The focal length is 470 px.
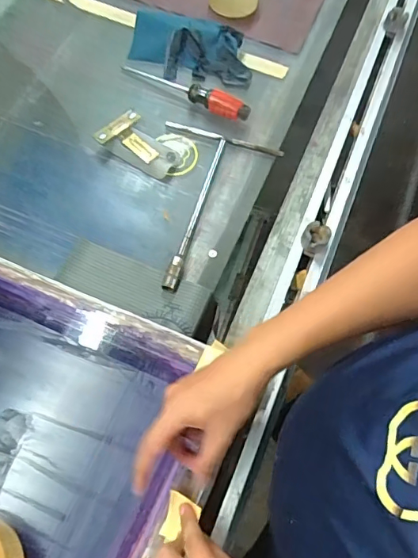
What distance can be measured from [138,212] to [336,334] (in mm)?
405

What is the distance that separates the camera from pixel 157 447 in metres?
0.436

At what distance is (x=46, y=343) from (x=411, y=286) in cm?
41.9

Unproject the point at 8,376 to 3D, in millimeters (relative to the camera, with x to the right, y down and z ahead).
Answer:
(-238, 116, 560)

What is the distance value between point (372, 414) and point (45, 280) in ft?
1.497

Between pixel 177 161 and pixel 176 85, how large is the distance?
0.541ft

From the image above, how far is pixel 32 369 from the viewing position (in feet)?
1.849

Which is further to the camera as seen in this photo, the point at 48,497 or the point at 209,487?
the point at 48,497

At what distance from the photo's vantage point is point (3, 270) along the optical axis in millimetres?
625

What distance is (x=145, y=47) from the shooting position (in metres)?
0.854

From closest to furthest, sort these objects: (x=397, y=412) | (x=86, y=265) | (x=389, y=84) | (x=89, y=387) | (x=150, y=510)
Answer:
(x=397, y=412) < (x=150, y=510) < (x=89, y=387) < (x=86, y=265) < (x=389, y=84)

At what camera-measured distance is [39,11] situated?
917 millimetres

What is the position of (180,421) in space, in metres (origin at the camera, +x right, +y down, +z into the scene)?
(-0.026, 0.130, 0.429)

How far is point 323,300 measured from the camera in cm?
42.7

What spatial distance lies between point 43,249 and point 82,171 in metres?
0.152

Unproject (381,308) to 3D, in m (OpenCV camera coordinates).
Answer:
(0.151, 0.026, 0.410)

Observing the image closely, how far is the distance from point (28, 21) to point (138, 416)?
0.786 meters

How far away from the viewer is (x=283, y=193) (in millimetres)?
1543

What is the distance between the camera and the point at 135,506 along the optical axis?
0.495 metres

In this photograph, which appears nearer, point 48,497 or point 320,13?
point 48,497

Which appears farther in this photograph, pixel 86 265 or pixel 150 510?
pixel 86 265

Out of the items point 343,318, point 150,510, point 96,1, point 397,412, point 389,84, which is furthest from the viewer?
point 96,1

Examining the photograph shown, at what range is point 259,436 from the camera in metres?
0.561
